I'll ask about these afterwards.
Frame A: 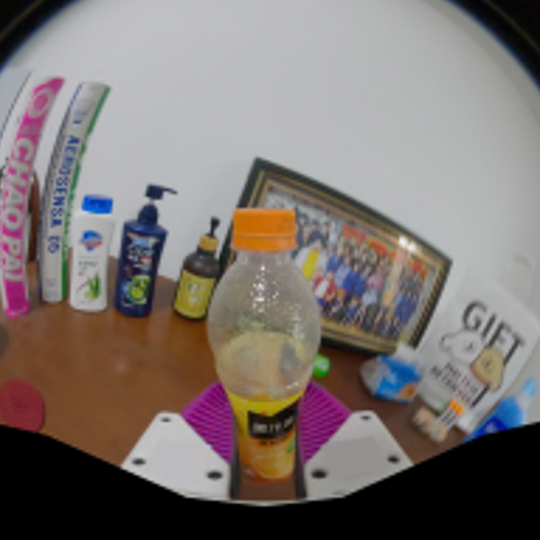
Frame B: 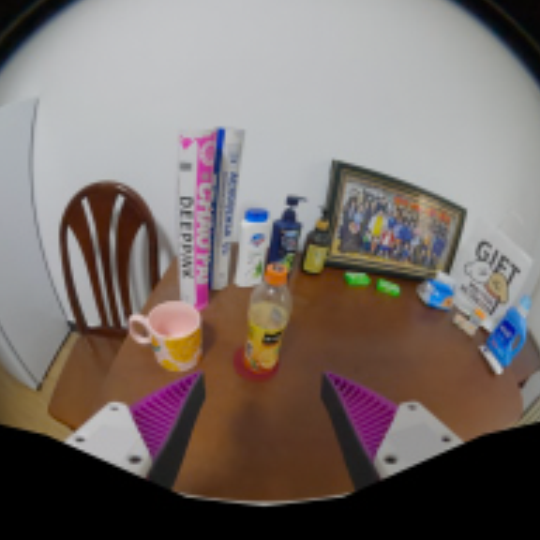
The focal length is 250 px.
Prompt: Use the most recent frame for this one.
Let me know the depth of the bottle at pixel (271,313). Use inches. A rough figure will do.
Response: 13 in.

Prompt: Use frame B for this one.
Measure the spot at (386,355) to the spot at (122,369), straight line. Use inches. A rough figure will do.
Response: 23 in.

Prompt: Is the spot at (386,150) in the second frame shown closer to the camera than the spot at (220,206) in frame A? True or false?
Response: False.

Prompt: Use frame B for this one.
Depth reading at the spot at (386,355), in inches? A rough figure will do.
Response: 20 in.

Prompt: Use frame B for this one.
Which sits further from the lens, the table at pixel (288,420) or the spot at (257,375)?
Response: The spot at (257,375).

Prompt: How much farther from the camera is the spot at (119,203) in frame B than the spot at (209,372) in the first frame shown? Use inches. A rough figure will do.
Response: 13 in.

